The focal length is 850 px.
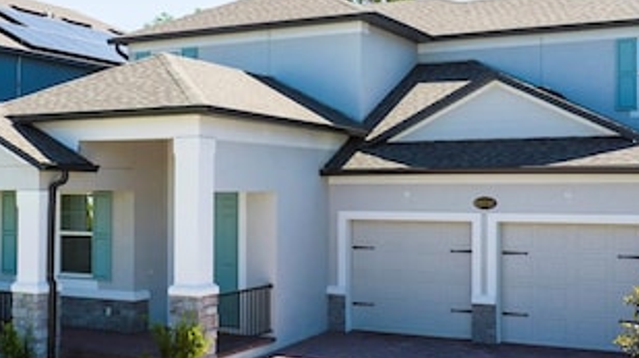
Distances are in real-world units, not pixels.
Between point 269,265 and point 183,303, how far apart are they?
2.76 m

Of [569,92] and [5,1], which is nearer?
[569,92]

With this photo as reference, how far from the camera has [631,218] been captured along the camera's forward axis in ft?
47.3

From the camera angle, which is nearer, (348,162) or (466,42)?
(348,162)

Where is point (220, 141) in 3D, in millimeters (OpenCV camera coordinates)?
(-1499, -560, 12733)

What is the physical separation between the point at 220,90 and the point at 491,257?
5544mm

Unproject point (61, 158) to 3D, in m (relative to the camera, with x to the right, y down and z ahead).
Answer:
(-3.88, -0.31, 12.50)

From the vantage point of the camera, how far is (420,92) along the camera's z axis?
60.4ft

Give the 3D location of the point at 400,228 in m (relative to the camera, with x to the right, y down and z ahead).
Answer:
(1.47, 0.92, 15.98)

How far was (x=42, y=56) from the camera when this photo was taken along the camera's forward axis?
19.4 meters

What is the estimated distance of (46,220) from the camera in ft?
40.0

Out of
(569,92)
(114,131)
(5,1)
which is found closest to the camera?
(114,131)

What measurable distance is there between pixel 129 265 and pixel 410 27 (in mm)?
8101

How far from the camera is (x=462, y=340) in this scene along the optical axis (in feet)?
50.8

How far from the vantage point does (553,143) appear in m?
15.7

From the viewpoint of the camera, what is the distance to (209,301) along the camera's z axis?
12189 mm

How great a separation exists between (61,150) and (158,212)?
328cm

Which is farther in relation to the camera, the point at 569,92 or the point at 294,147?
the point at 569,92

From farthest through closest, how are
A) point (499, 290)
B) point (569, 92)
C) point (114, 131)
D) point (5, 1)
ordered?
point (5, 1), point (569, 92), point (499, 290), point (114, 131)

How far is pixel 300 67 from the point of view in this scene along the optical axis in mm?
17713

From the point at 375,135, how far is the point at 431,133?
3.51 ft

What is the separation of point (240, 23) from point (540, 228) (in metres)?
7.44

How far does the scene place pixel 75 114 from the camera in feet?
42.3
